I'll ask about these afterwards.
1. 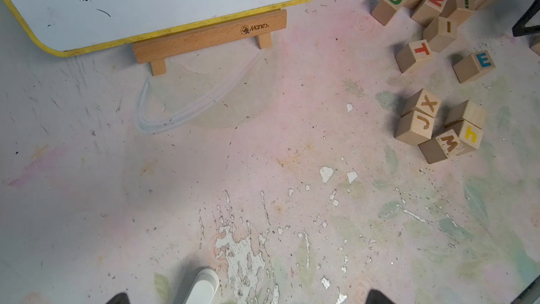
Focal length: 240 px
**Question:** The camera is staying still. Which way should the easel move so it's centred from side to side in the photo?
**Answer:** right

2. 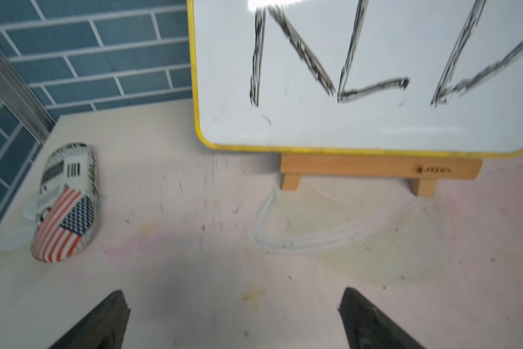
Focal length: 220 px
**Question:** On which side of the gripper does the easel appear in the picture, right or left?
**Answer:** right

